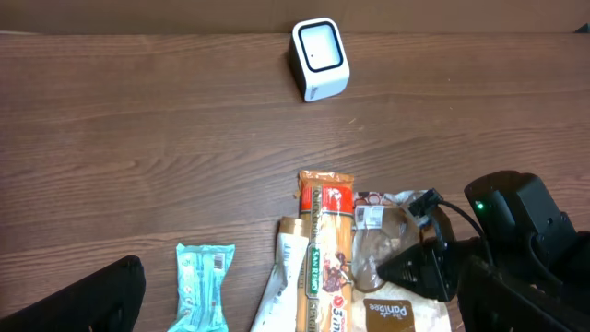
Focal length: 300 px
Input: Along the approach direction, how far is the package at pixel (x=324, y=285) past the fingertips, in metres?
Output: 0.256
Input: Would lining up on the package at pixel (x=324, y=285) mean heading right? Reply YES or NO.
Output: YES
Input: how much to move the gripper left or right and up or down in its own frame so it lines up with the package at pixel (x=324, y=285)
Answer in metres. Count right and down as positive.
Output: (0.044, 0.287)
